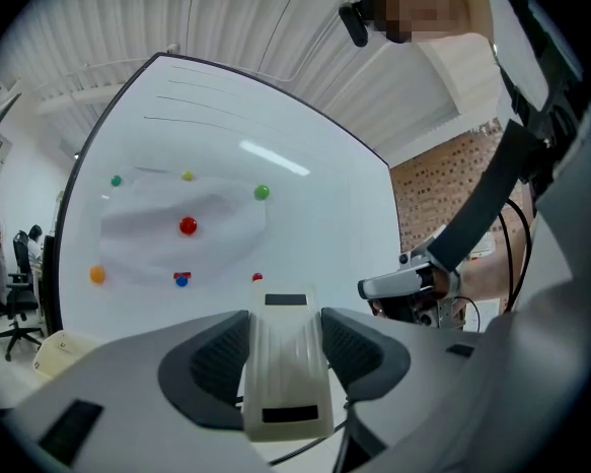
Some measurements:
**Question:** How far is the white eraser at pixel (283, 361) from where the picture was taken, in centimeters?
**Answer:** From the viewpoint of this photo, the white eraser at pixel (283, 361) is 8.1 cm away.

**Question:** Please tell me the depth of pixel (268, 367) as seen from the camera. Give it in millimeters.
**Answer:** Pixel (268, 367) appears at a camera distance of 77 mm.

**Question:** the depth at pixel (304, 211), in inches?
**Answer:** Looking through the camera, pixel (304, 211) is about 15.7 in away.

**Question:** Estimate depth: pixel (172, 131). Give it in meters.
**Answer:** The camera sees pixel (172, 131) at a depth of 0.228 m.

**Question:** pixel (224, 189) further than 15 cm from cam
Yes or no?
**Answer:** yes

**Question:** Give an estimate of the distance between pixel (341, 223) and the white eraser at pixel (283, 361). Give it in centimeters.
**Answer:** Measured in 3D, the distance from pixel (341, 223) to the white eraser at pixel (283, 361) is 44.2 cm.

